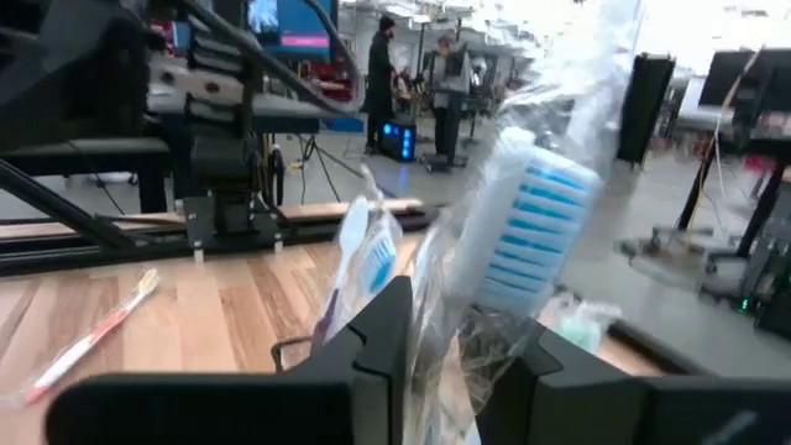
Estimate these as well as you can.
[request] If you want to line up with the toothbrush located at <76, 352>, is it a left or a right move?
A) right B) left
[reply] B)
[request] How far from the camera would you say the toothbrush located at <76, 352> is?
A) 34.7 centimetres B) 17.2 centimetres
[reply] A)
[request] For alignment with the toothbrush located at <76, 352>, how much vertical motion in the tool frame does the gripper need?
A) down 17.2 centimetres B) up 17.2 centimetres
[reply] A)
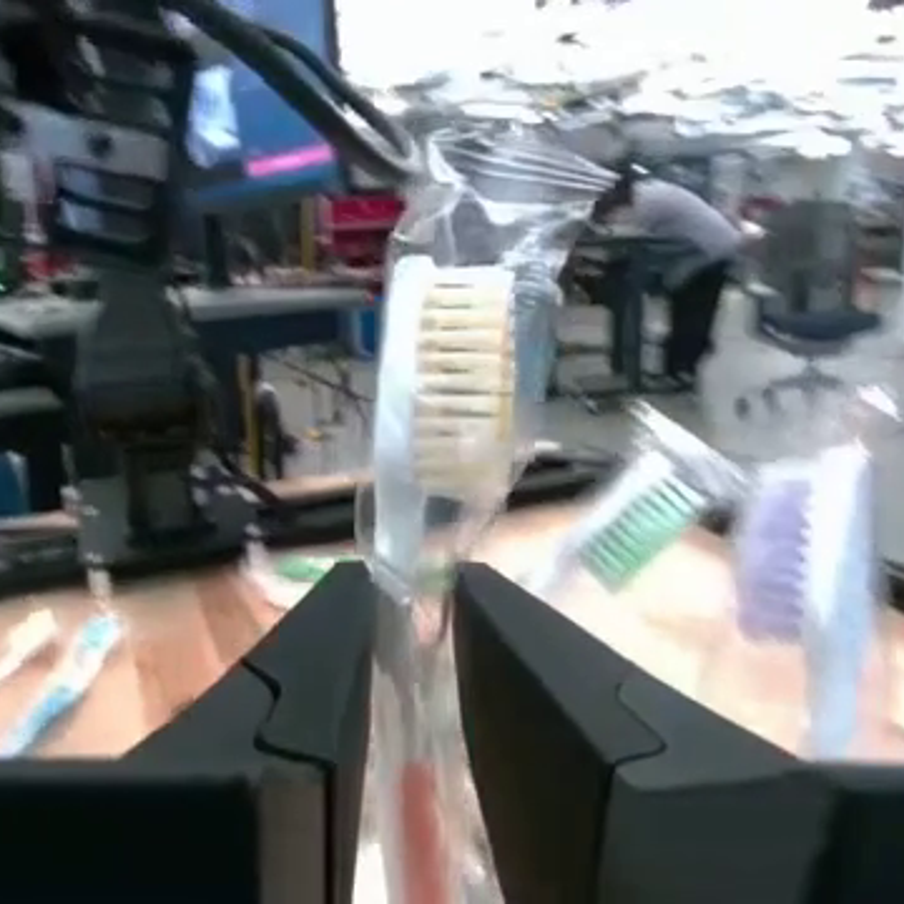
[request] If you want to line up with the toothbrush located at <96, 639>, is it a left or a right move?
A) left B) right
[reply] A)
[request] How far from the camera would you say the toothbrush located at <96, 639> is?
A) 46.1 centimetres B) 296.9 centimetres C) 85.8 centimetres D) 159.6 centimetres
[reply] A)
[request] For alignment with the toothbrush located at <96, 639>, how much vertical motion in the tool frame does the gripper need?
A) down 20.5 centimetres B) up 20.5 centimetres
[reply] A)
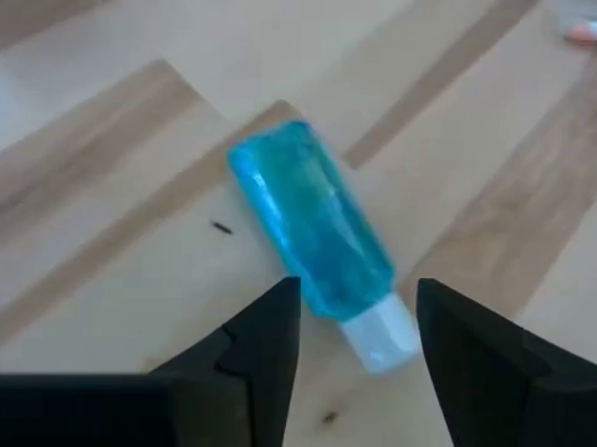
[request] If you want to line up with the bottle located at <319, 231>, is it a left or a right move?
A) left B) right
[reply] A)
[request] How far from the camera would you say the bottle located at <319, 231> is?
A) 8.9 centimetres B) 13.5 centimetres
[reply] B)
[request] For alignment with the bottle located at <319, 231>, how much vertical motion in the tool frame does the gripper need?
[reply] Up 0.6 centimetres.
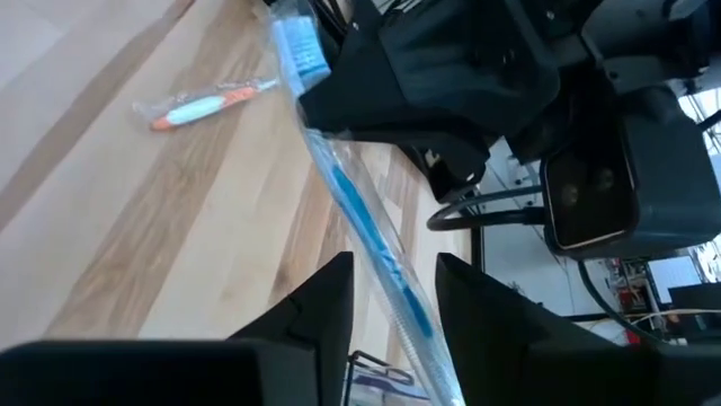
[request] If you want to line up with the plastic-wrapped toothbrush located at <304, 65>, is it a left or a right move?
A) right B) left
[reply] B)
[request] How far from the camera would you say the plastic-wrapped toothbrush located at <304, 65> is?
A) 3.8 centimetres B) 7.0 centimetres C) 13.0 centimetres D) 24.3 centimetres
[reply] C)
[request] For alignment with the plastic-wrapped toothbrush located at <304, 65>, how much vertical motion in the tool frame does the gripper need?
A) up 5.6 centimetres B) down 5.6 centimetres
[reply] A)
